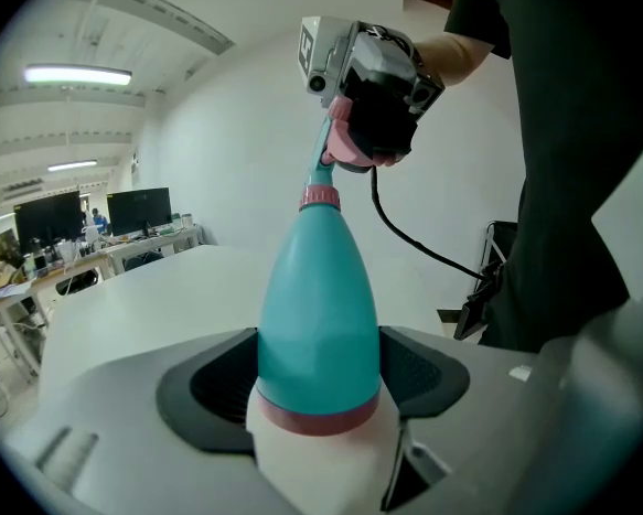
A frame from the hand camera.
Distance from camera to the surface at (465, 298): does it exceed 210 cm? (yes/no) No
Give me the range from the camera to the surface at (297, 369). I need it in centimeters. Approximately 6.5 cm
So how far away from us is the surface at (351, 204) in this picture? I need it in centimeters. Approximately 104.8 cm
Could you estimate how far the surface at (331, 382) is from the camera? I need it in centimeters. Approximately 6.5 cm
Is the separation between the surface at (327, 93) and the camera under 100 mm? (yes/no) No
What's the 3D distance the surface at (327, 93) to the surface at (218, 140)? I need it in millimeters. Approximately 1661 mm
